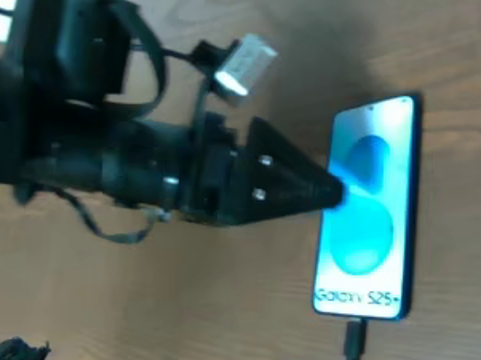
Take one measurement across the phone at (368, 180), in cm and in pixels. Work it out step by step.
Physical span ≈ 15.4 cm
Endpoints: (360, 316), (374, 103)
Span in the image = √((374 − 360)² + (316 − 103)²) = 213 px
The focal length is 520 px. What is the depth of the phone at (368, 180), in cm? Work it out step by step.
Distance from the camera = focal length × physical span / span in the image = 520 × 15.4 / 213 = 37.6 cm
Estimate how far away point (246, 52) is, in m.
0.34
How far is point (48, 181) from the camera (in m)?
0.31
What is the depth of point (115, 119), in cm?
31.3
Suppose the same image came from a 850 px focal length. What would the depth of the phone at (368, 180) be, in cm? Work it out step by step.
Distance from the camera = focal length × physical span / span in the image = 850 × 15.4 / 213 = 61.5 cm
